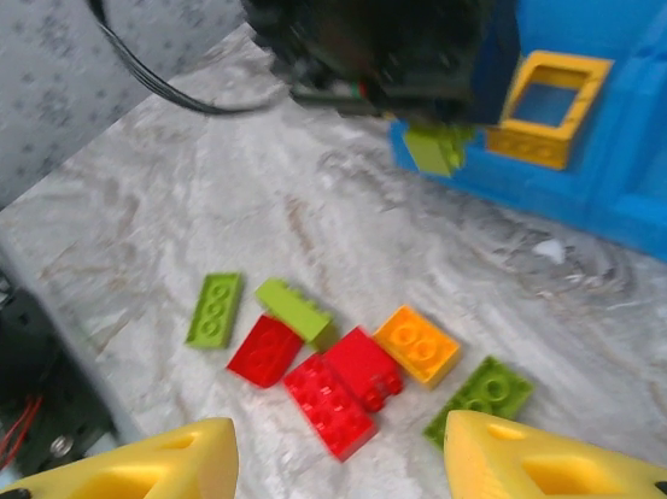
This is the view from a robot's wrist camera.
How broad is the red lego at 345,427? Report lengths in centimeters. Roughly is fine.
3 centimeters
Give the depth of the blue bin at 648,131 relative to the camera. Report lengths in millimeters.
264 millimeters
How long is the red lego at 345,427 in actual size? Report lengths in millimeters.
64 millimeters
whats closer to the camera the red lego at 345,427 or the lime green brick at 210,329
the red lego
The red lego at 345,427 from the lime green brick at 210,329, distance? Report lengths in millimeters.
139 millimeters
